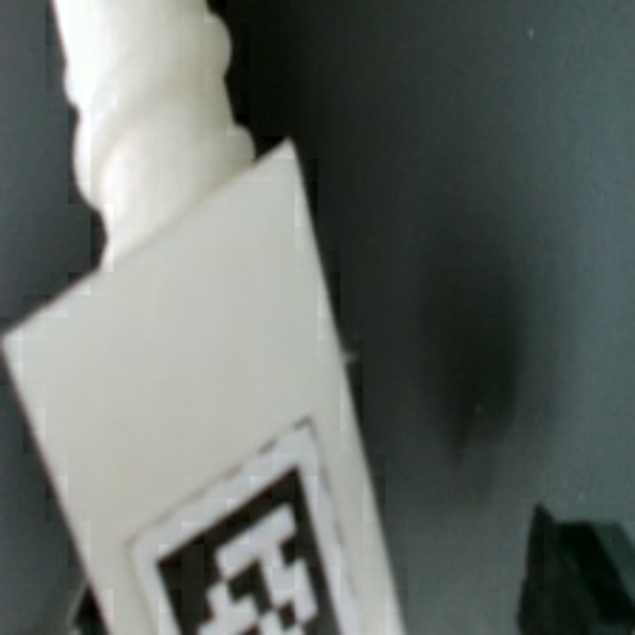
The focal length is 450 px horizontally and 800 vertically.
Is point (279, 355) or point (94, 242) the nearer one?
point (279, 355)

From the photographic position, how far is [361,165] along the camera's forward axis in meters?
0.086

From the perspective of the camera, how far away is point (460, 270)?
9.1 cm

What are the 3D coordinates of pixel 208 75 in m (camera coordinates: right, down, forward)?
(-0.016, -0.019, 0.064)

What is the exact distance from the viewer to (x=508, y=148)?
8.7 centimetres

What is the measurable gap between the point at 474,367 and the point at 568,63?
0.122 feet

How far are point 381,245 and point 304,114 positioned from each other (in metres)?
0.021

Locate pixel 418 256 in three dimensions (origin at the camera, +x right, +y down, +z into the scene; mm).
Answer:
(19, -6, 89)

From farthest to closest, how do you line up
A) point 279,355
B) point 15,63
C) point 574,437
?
point 574,437
point 15,63
point 279,355

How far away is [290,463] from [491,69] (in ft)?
0.188

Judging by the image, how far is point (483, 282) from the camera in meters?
0.091

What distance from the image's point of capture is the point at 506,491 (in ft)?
0.327

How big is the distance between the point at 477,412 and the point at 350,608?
0.044 m

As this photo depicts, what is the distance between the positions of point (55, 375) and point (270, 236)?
2.8 cm

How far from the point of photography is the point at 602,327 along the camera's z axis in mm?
95

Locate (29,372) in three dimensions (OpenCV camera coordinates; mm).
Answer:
(-35, 4, 54)

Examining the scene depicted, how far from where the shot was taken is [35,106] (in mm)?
80

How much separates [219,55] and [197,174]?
13 millimetres

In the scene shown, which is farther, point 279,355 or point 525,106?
point 525,106

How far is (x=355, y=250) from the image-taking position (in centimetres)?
8.8

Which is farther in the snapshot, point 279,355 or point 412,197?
point 412,197

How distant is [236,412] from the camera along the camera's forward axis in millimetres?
58

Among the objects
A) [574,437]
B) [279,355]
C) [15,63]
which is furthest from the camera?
[574,437]
